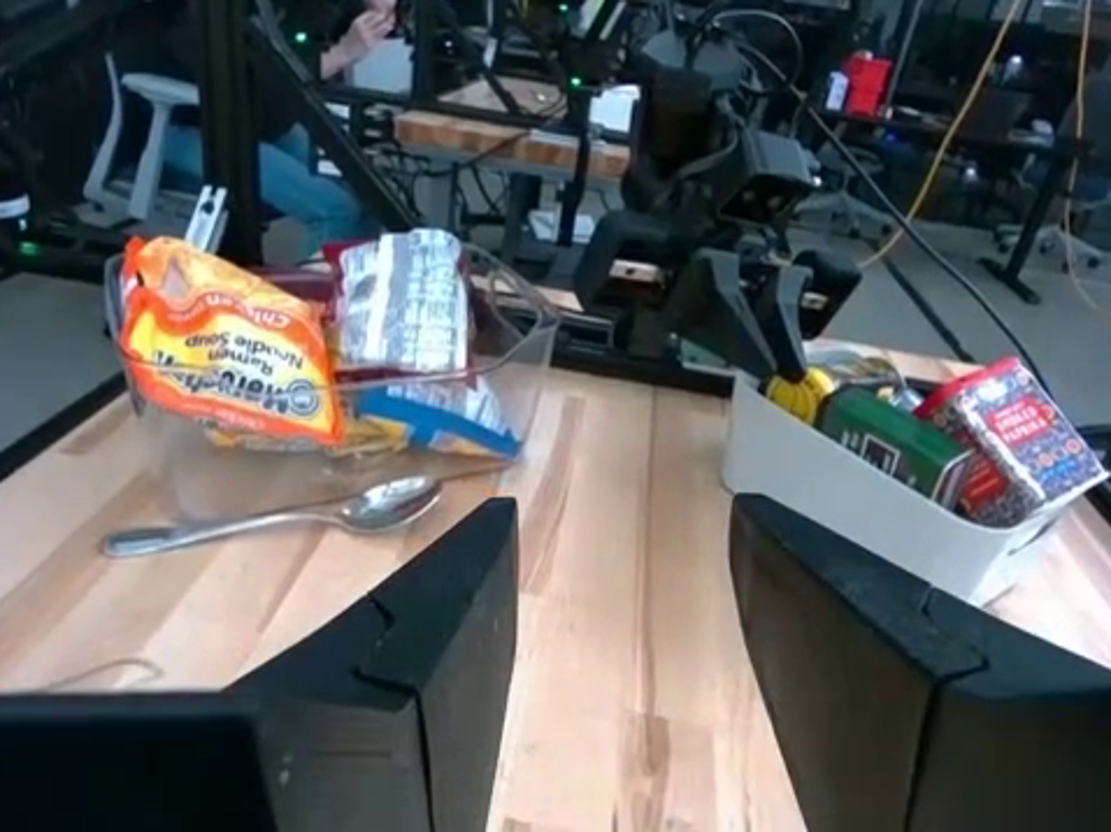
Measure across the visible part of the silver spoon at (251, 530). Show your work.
Physical size: about 17.8 cm
Opposite edges: (112, 557), (439, 496)
Size in pixels = sqrt((439 - 112)^2 + (557 - 496)^2) = 333 px
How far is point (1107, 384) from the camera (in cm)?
313.5
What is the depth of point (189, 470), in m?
0.429
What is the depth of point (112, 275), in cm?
43.2
